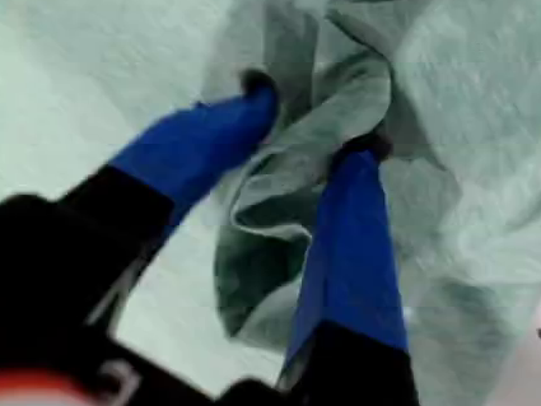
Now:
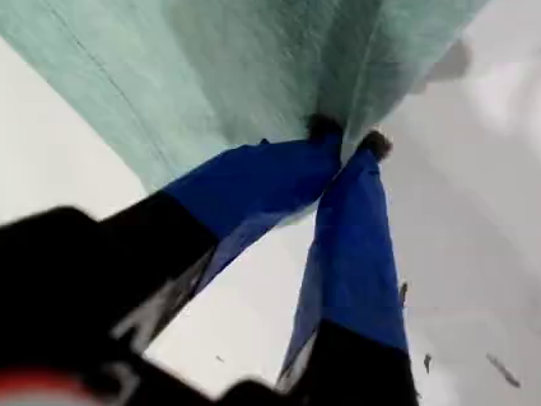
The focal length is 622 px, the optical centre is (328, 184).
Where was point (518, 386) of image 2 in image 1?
out of view
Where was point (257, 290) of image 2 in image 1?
out of view
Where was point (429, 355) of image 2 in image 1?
out of view
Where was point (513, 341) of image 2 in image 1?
out of view
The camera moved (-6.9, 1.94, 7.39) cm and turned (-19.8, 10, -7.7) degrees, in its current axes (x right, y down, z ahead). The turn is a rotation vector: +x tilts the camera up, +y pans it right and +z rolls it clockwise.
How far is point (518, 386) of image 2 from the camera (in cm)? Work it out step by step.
Match in image 1: out of view, so can't triangulate
Estimated depth: about 21.8 cm
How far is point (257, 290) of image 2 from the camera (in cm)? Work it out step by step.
Match in image 1: out of view, so can't triangulate
Estimated depth: about 23.8 cm
